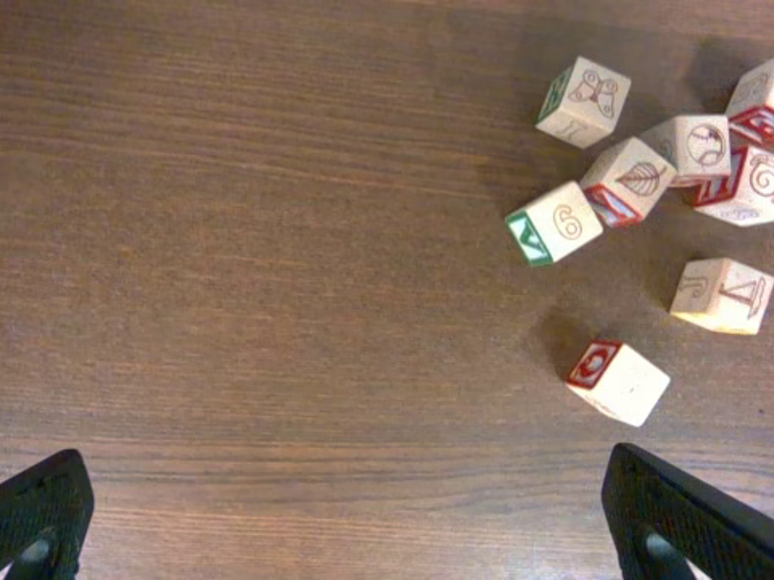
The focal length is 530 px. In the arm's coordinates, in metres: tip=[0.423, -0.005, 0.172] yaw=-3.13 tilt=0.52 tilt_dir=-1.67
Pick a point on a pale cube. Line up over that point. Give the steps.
Pale cube: pixel (620, 384)
Going straight down, the gripper lands at: (327, 378)
Gap right in the picture ~ 0.144 m
Gap up in the picture ~ -0.001 m
Picture right, in the arm's axes = (cos(yaw), sin(yaw)) = (cos(-3.13), sin(-3.13)) = (-1.000, -0.012)
Picture up, in the arm's axes = (-sin(yaw), cos(yaw)) = (0.012, -1.000)
Move = gap right * picture right + gap up * picture up = 0.144 * (-1.000, -0.012) + (-0.001) * (0.012, -1.000) = (-0.144, -0.001) m
New position = tip + move = (0.423, -0.005) + (-0.144, -0.001) = (0.279, -0.006) m
Distance to move = sqrt((-0.144)**2 + (-0.001)**2) = 0.144 m
Already lined up (within 0.02 m)? 0.144 >= 0.02, so no
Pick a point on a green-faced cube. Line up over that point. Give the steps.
Green-faced cube: pixel (555, 224)
Going straight down, the gripper lands at: (327, 378)
Gap right in the picture ~ 0.110 m
Gap up in the picture ~ 0.078 m
Picture right, in the arm's axes = (cos(yaw), sin(yaw)) = (cos(-3.13), sin(-3.13)) = (-1.000, -0.012)
Picture up, in the arm's axes = (-sin(yaw), cos(yaw)) = (0.012, -1.000)
Move = gap right * picture right + gap up * picture up = 0.110 * (-1.000, -0.012) + 0.078 * (0.012, -1.000) = (-0.109, -0.079) m
New position = tip + move = (0.423, -0.005) + (-0.109, -0.079) = (0.314, -0.084) m
Distance to move = sqrt((-0.109)**2 + (-0.079)**2) = 0.135 m
Already lined up (within 0.02 m)? 0.135 >= 0.02, so no
